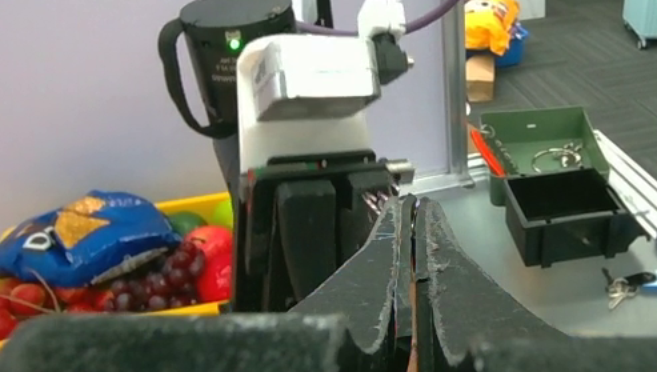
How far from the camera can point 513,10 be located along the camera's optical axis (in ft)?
11.084

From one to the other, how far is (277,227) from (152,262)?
1.950ft

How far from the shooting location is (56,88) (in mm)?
838

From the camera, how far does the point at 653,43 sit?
3.427 m

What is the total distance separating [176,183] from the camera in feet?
3.077

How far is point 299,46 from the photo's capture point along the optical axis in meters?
0.214

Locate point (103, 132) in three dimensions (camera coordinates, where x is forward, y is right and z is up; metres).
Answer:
(0.880, -0.318, 0.079)

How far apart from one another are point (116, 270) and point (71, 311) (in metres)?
0.067

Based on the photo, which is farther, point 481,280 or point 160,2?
point 160,2

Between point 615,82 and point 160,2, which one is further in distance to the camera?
point 615,82

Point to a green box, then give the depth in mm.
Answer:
[536,143], 995 mm

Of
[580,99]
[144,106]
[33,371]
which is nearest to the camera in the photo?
[33,371]

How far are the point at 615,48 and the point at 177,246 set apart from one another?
11.386 ft

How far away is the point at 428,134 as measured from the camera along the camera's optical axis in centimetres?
94.3

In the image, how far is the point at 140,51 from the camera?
823 millimetres

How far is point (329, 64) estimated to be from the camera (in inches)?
8.47

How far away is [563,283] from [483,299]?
71.5 centimetres

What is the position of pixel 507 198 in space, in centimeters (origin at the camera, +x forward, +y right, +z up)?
(79.9, 25.5, -1.8)

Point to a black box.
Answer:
(564, 212)
